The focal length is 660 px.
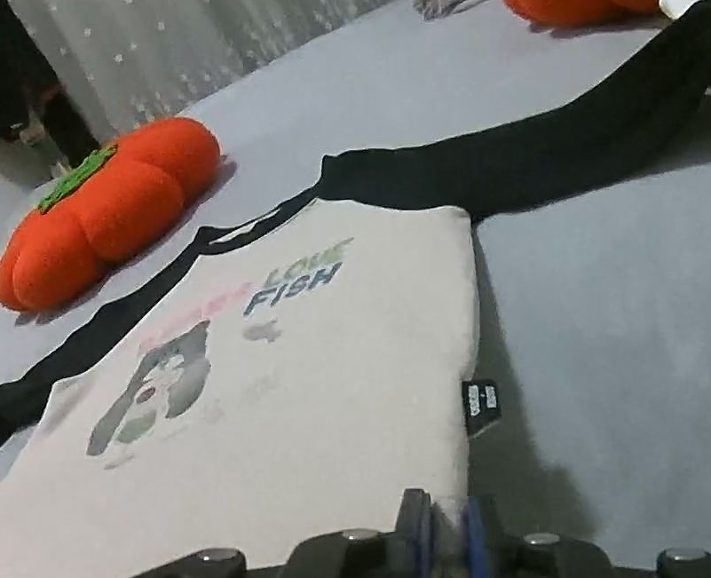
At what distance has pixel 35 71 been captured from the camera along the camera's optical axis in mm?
2560

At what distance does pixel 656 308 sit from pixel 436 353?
0.336 ft

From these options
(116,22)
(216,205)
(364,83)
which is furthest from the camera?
(116,22)

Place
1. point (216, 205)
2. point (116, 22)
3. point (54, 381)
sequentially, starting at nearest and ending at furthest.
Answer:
1. point (54, 381)
2. point (216, 205)
3. point (116, 22)

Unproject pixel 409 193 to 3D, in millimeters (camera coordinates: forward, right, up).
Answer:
(493, 40, 72)

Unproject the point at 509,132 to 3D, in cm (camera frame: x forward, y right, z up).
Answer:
(48.2, 11.3, 12.0)

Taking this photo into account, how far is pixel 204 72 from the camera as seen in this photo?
8.828ft

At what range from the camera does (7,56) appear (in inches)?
97.10

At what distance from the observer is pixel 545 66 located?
24.26 inches

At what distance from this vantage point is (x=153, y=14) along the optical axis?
2.57 m

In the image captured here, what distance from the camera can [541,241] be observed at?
1.200ft

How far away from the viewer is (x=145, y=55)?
8.746 ft

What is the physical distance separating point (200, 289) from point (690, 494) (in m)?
0.45

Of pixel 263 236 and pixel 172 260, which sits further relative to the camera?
pixel 172 260

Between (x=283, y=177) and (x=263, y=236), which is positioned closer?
(x=263, y=236)

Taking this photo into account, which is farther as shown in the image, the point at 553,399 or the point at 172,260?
the point at 172,260

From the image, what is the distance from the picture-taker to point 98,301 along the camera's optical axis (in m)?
0.72

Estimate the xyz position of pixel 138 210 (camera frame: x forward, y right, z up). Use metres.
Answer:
(0.761, -0.261, 0.096)

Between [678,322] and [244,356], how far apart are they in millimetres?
248

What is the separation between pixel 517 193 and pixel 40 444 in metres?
0.40

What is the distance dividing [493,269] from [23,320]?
73.8 centimetres

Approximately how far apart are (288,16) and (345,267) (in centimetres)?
236.3

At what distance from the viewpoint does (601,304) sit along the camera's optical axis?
297mm
